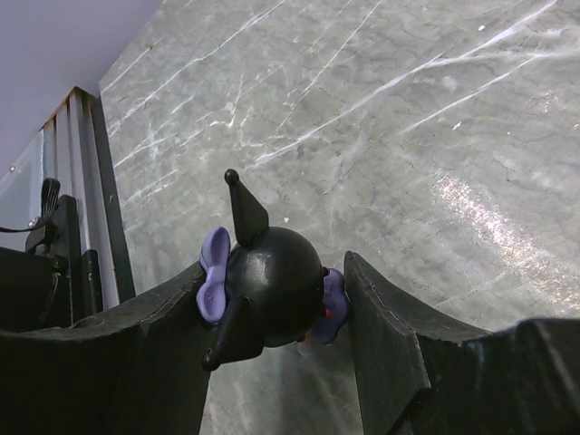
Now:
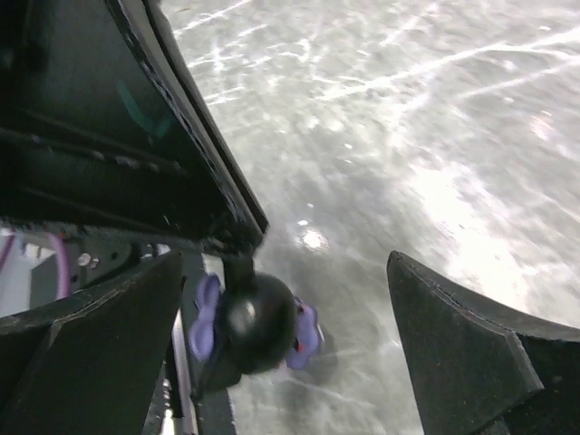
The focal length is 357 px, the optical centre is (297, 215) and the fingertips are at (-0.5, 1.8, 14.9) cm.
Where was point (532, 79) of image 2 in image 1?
[480, 92]
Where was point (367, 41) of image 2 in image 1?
[291, 90]
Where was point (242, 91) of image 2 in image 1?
[176, 174]
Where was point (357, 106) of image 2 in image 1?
[290, 168]
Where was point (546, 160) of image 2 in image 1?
[523, 196]
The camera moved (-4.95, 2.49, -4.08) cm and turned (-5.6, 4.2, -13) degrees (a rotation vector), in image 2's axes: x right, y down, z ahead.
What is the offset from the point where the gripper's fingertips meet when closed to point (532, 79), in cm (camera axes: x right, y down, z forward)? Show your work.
Same point in image 1: (480, 92)
Lens distortion: small
Without the rotation = (480, 92) rotated by (5.6, -4.2, 13) degrees = (480, 99)
Parallax in x = 480 − 532 = -52 px
Pixels from centre = 480 − 297 = 183 px
Depth = (focal length × move right − pixels from centre × move ahead) / parallax = (357 × (-4.95) − 183 × (-4.08)) / (-52) = (-1767.15 − (-746.64)) / (-52) = -1020.51 / (-52) = 19.6 cm
Right of the camera ≈ 13.1 cm
Down from the camera ≈ -7.6 cm
Offset = (right, down, depth) − fingertips = (13.1, -7.6, 19.6) − (-0.5, 1.8, 14.9) = (13.6, -9.4, 4.7) cm
Is that point where the fingertips would close? no
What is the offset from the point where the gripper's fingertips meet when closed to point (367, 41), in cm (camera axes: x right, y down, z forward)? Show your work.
Same point in image 1: (291, 90)
Lens distortion: small
Without the rotation = (291, 90) rotated by (5.6, -4.2, 13) degrees = (298, 48)
Parallax in x = 298 − 367 = -69 px
Pixels from centre = 298 − 297 = 1 px
Depth = (focal length × move right − pixels from centre × move ahead) / parallax = (357 × (-4.95) − 1 × (-4.08)) / (-69) = (-1767.15 − (-4.08)) / (-69) = -1763.07 / (-69) = 25.6 cm
Right of the camera ≈ 5.1 cm
Down from the camera ≈ -12.7 cm
Offset = (right, down, depth) − fingertips = (5.1, -12.7, 25.6) − (-0.5, 1.8, 14.9) = (5.6, -14.5, 10.7) cm
Is that point where the fingertips would close? no
